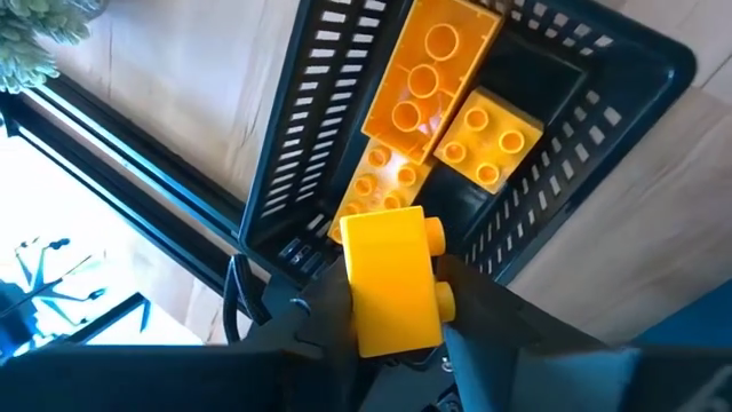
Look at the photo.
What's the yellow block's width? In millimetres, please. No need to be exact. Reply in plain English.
To grasp the yellow block, the gripper must open about 19 mm.
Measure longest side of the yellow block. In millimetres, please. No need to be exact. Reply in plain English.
The real-world length of the yellow block comes to approximately 32 mm.
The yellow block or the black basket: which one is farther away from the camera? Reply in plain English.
Of the yellow block and the black basket, the more distant from the viewpoint is the black basket.
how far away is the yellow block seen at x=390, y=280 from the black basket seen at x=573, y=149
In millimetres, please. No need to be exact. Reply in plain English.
In the real scene, the black basket and the yellow block are separated by 86 mm, point to point.
